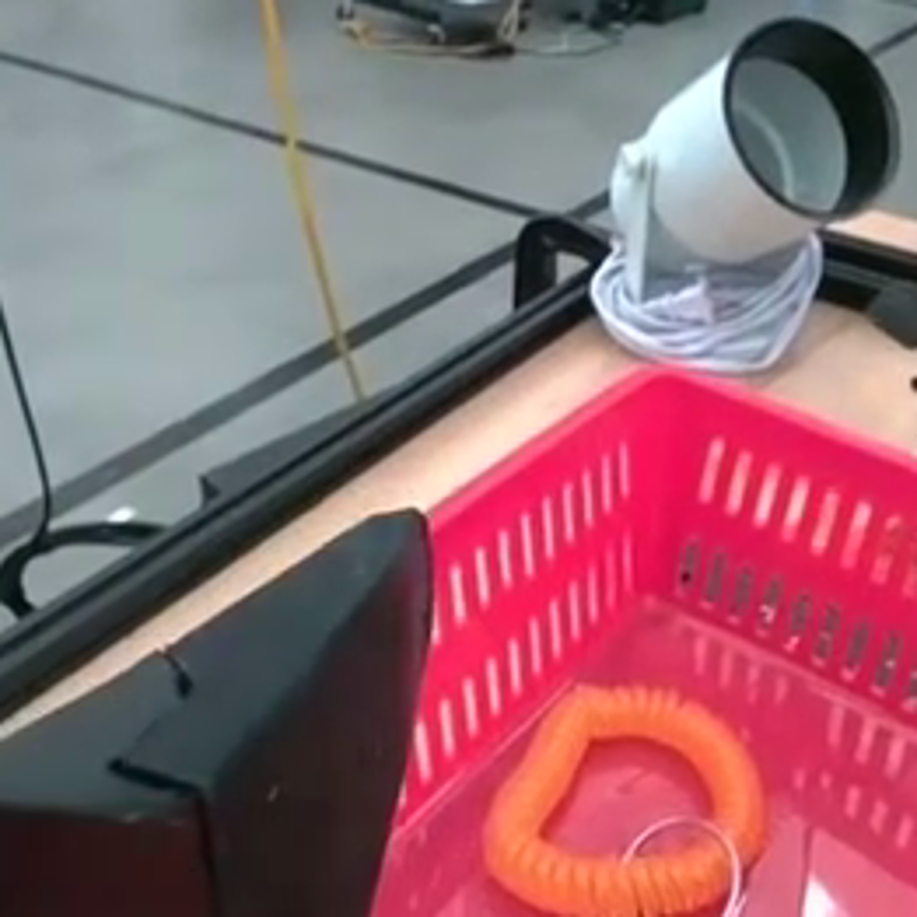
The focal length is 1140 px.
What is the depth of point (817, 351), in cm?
67.9
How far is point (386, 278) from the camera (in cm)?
270.5
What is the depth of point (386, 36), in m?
4.561
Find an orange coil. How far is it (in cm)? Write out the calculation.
Location: (593, 890)
Opposite edges: (531, 753), (730, 877)
Size in pixels = √((730 − 531)² + (877 − 753)²) = 234 px
Real size ≈ 4.3 cm
Distance from the camera = focal length × real size / size in pixels = 1140 × 4.3 / 234 = 20.9 cm
